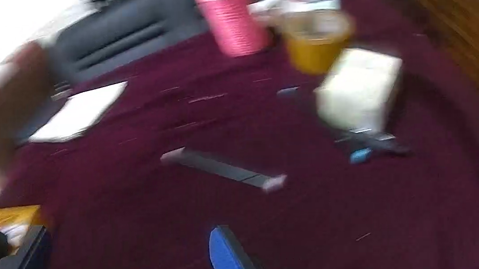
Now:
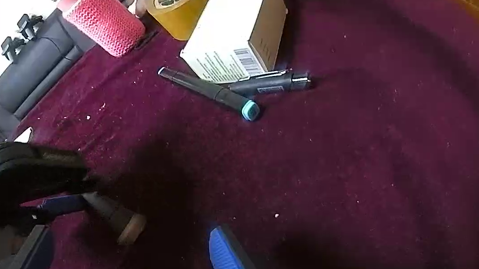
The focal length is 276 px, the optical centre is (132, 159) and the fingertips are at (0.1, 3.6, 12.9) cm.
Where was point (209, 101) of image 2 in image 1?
[325, 133]
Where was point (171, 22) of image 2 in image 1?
[304, 53]
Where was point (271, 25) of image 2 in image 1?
[390, 98]
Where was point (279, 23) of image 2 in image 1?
[393, 98]
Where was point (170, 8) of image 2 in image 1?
[311, 42]
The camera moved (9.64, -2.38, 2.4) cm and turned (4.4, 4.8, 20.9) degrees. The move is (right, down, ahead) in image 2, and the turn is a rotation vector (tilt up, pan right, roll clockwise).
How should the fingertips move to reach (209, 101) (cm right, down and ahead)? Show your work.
In image 1: (325, 133)
Lens distortion: too large to triangulate
Depth ~ 23.6 cm
Right of the camera ~ 6.9 cm
Down from the camera ~ -5.2 cm
Offset = (right, down, depth) - fingertips = (6.9, -5.2, 23.6) - (0.1, 3.6, 12.9) = (6.8, -8.8, 10.7) cm
If I closed now, would that point be between the fingertips? no
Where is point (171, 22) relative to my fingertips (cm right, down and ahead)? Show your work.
In image 1: (304, 53)
Lens distortion: too large to triangulate
Depth ~ 29.5 cm
Right of the camera ~ 4.7 cm
Down from the camera ~ -16.3 cm
Offset = (right, down, depth) - fingertips = (4.7, -16.3, 29.5) - (0.1, 3.6, 12.9) = (4.6, -19.9, 16.6) cm
If I closed now, would that point be between the fingertips? no
